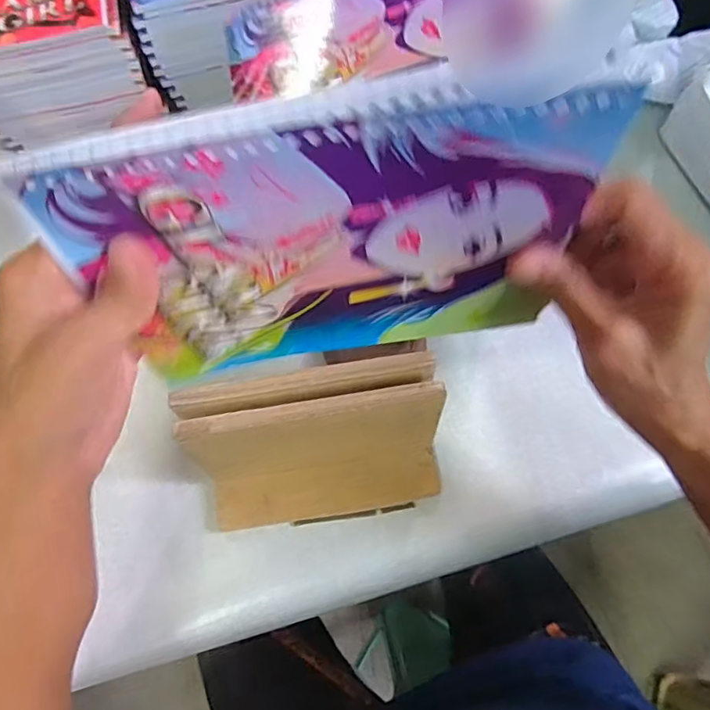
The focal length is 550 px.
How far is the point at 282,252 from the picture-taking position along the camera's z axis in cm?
22.1

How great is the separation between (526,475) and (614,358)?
0.19m

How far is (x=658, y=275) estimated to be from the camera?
22.8cm

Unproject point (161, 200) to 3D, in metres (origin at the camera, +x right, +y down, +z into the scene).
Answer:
(-0.065, -0.052, 0.182)

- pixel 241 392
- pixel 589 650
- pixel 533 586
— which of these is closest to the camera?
pixel 241 392

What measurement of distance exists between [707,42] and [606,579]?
1.04 meters

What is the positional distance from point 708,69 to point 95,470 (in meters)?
0.53

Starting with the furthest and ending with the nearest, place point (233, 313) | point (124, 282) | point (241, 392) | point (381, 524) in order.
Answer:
point (381, 524)
point (241, 392)
point (233, 313)
point (124, 282)

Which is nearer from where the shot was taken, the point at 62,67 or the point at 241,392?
the point at 241,392

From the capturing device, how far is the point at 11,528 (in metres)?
0.20

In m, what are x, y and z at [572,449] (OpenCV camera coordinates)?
(0.156, 0.068, 0.406)

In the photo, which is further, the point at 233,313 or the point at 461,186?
the point at 233,313

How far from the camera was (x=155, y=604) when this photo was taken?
380mm

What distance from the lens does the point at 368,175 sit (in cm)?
18.8

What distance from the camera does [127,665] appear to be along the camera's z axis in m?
0.36

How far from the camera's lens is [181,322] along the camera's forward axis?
0.810 ft

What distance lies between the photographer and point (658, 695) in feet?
3.39

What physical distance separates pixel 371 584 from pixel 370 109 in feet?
1.06

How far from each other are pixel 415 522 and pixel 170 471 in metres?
0.18

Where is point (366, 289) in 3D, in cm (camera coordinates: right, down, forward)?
(0.5, -3.0, 25.3)

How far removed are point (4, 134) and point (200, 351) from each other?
423mm

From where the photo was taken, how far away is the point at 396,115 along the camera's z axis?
0.552 feet

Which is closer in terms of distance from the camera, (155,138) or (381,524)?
(155,138)
